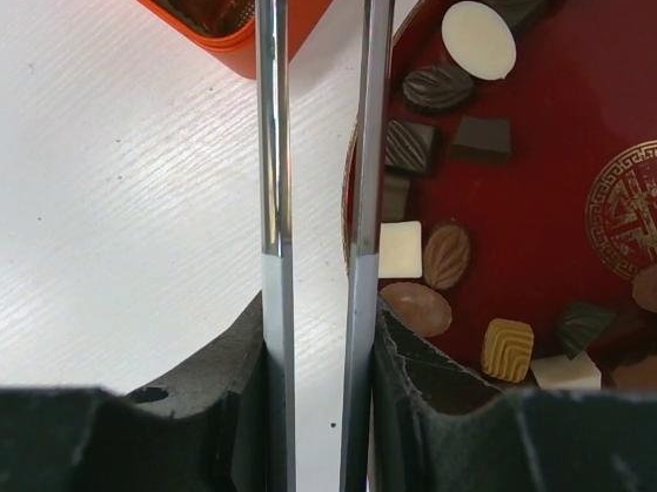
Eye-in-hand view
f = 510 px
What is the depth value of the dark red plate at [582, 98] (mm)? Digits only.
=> 241
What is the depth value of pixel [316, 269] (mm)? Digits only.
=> 274
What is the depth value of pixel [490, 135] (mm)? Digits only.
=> 227
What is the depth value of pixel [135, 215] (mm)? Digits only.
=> 288
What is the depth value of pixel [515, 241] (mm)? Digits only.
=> 252
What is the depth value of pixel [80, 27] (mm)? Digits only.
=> 284
